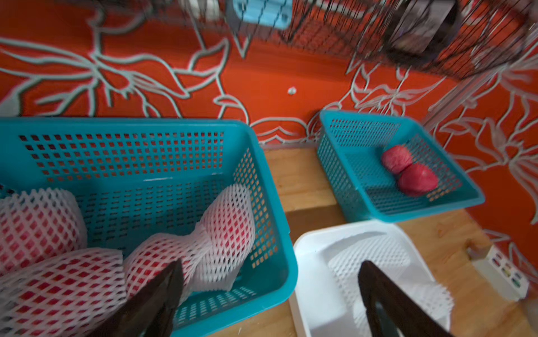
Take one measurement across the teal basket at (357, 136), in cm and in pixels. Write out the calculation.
Actual size ≈ 35.4 cm
Opposite edges: (322, 166), (461, 168)
Size in pixels = sqrt((461 - 322)^2 + (168 - 166)^2) = 139 px
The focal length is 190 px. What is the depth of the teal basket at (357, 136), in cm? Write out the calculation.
Distance from the camera = focal length * actual size / size in pixels = 190 * 35.4 / 139 = 48.4 cm
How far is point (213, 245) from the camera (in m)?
0.234
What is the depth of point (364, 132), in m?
0.532
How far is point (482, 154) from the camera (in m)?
0.574
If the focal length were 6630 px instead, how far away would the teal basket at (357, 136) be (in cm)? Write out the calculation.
Distance from the camera = focal length * actual size / size in pixels = 6630 * 35.4 / 139 = 1688.5 cm
